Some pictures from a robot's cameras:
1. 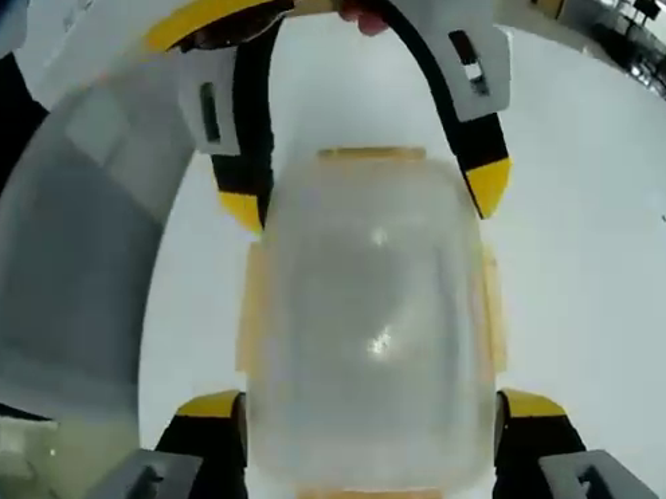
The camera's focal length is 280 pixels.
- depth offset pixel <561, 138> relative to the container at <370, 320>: 8.4 centimetres.
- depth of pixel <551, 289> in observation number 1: 17.2 centimetres.
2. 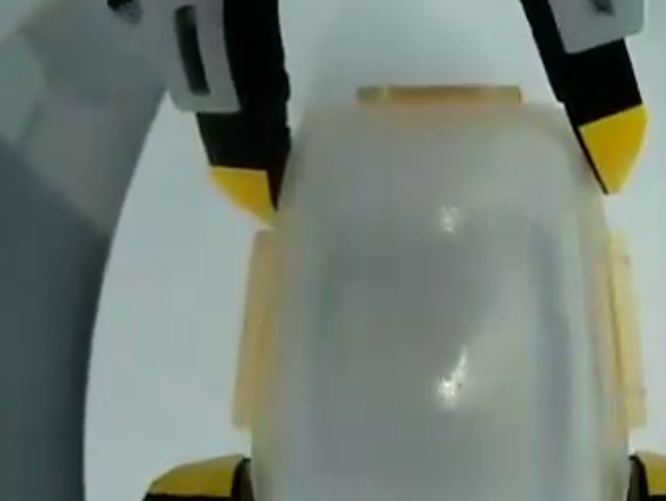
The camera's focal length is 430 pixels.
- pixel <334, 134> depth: 14.9 centimetres.
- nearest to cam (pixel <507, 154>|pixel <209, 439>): Pixel <507, 154>.
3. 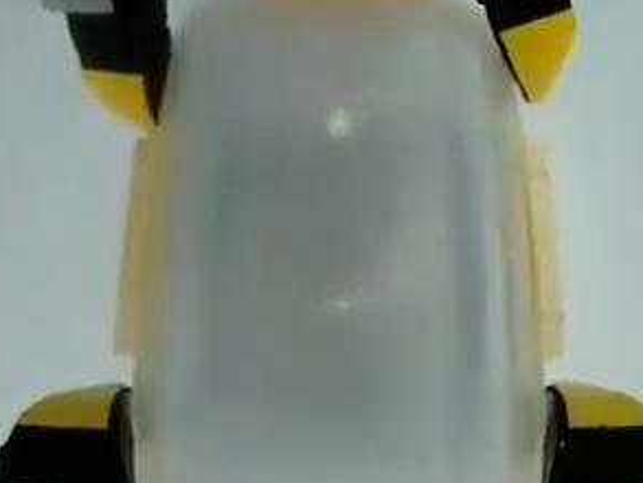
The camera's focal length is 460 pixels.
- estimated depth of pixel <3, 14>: 22.9 centimetres.
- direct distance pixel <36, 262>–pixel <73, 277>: 2.4 centimetres.
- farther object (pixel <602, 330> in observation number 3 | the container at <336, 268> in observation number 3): Pixel <602, 330> in observation number 3.
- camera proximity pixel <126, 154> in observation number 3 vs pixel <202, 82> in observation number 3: Pixel <202, 82> in observation number 3.
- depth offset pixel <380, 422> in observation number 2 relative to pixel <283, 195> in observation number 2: -2.1 centimetres.
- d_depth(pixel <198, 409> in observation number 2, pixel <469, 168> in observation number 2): 5.7 centimetres.
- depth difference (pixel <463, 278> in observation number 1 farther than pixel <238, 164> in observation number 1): 4.2 centimetres.
